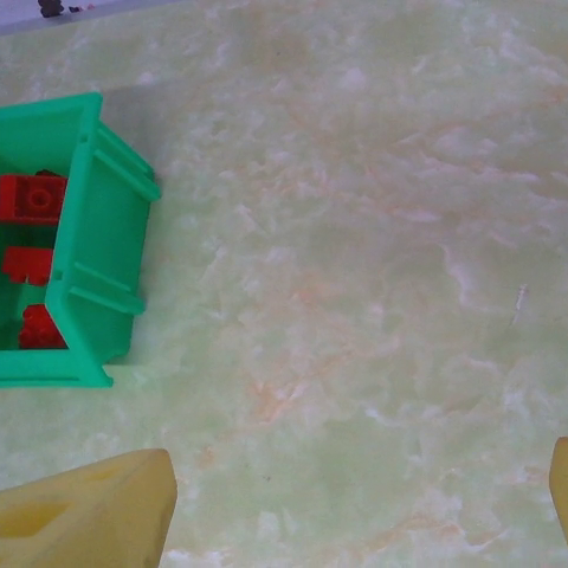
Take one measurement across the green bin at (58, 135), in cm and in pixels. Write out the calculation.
Real size: about 18.4 cm
Edges: (65, 97), (65, 386)
Size in the image = 386 - 97 = 289 px
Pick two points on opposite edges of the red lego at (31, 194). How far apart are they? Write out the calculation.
Real size: about 3.6 cm
Edges: (30, 224), (32, 175)
Size in the image = sqrt((32 - 30)^2 + (224 - 175)^2) = 49 px
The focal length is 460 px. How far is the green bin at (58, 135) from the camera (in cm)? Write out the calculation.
Depth = focal length * real size / size in the image = 460 * 18.4 / 289 = 29.3 cm
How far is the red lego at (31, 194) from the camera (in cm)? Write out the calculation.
Depth = focal length * real size / size in the image = 460 * 3.6 / 49 = 33.8 cm
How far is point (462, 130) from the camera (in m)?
0.318
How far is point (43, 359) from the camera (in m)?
0.280
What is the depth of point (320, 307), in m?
0.300
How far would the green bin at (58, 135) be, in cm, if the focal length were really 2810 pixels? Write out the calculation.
Depth = focal length * real size / size in the image = 2810 * 18.4 / 289 = 178.9 cm
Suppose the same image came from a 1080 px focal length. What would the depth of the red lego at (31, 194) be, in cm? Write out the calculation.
Depth = focal length * real size / size in the image = 1080 * 3.6 / 49 = 79.3 cm
